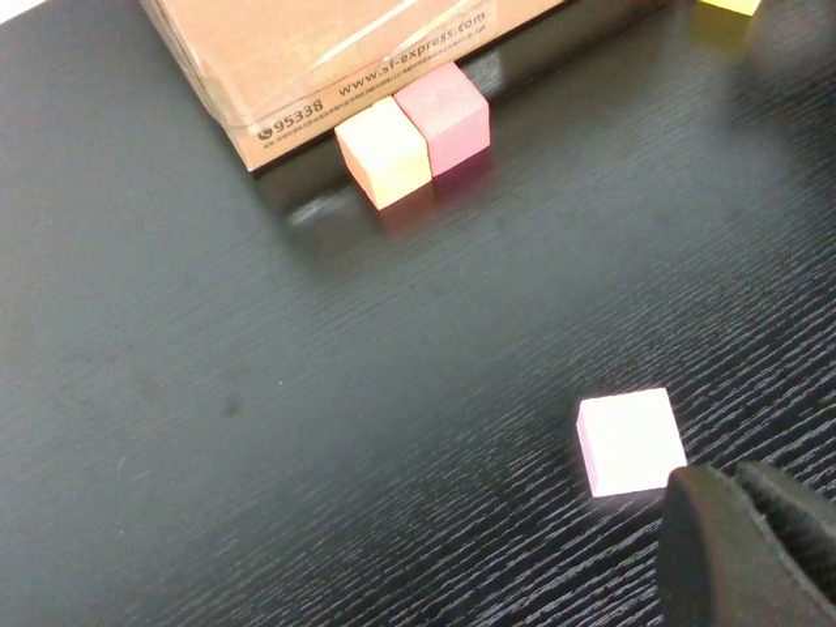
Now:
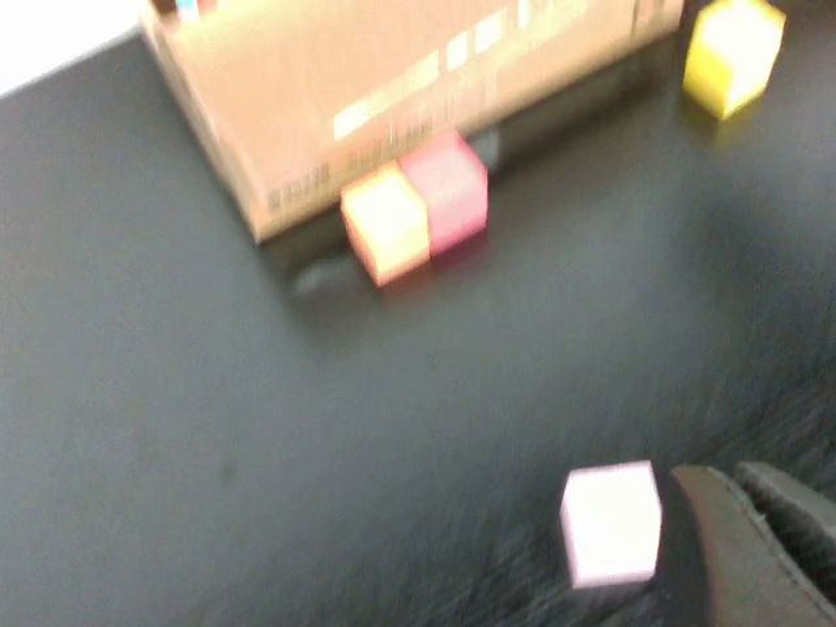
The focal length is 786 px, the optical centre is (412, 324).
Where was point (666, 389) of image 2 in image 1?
[679, 309]
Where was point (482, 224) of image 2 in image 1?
[485, 150]
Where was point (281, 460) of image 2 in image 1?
[287, 393]
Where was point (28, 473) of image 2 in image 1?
[30, 414]
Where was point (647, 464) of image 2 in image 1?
[663, 390]
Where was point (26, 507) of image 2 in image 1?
[30, 448]
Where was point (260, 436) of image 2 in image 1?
[265, 371]
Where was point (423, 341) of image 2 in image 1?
[428, 270]
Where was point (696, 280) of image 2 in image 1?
[708, 198]
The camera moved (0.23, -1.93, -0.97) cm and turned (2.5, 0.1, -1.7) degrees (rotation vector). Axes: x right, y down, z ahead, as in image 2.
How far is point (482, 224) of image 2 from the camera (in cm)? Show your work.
In image 1: (485, 150)
Lens distortion: small
With the camera's turn undone = (485, 150) rotated by (-2.5, -0.1, 1.7) degrees = (488, 188)
Parallax in y = 188 − 224 = -36 px
Pixels from centre = 188 − 324 = -136 px
Depth = (focal length × move down − pixels from centre × move ahead) ÷ parallax = (786 × (-1.93) − (-136) × (-0.97)) ÷ (-36) = (-1516.98 − 131.92) ÷ (-36) = -1648.9 ÷ (-36) = 45.8 cm
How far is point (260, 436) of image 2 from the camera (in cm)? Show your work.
In image 1: (265, 371)
Lens distortion: small
With the camera's turn undone = (265, 371) rotated by (-2.5, -0.1, 1.7) degrees = (261, 401)
Parallax in y = 401 − 436 = -35 px
Pixels from centre = 401 − 324 = 77 px
Depth = (focal length × move down − pixels from centre × move ahead) ÷ parallax = (786 × (-1.93) − 77 × (-0.97)) ÷ (-35) = (-1516.98 − (-74.69)) ÷ (-35) = -1442.29 ÷ (-35) = 41.2 cm
